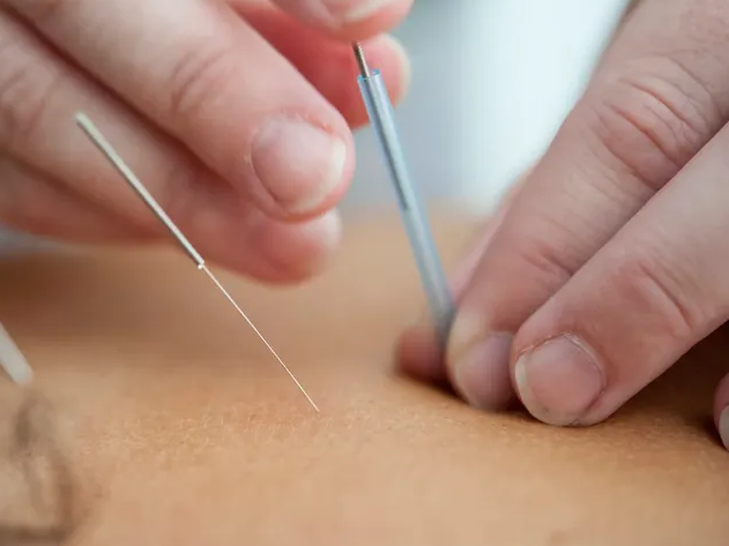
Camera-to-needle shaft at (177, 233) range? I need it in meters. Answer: 0.165 m
